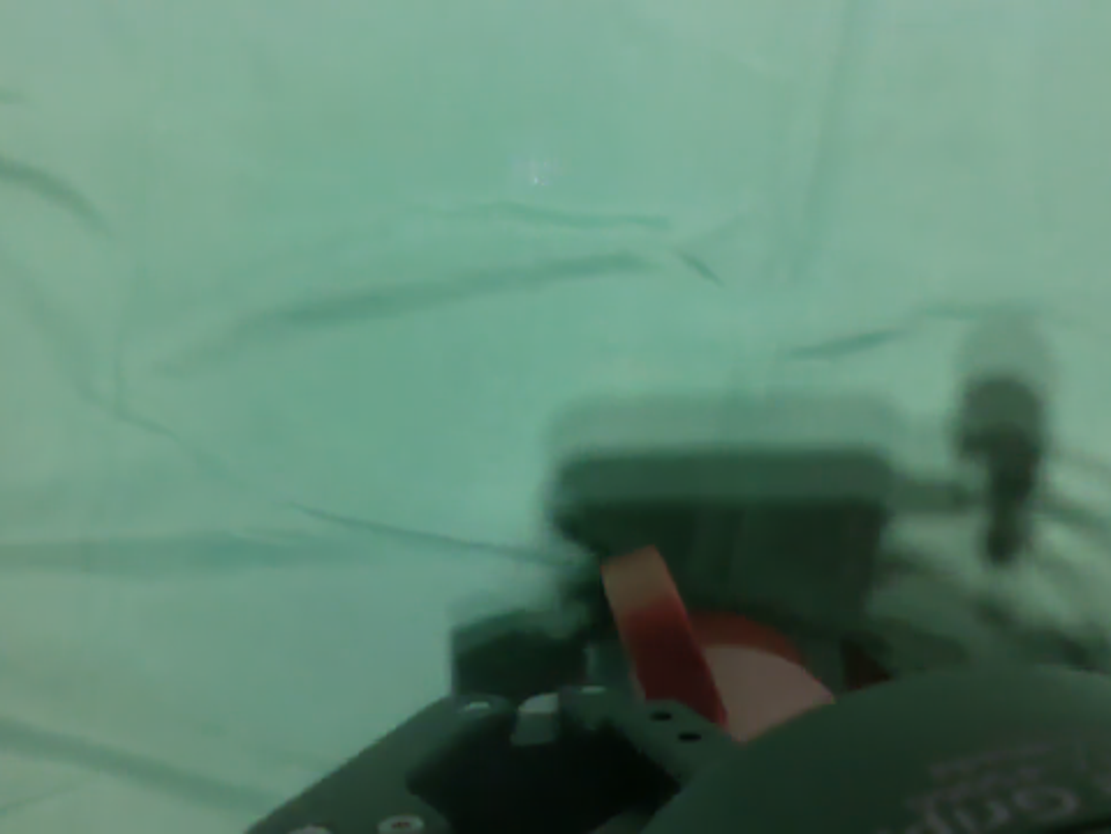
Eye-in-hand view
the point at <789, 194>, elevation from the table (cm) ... 0.0
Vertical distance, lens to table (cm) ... 29.6
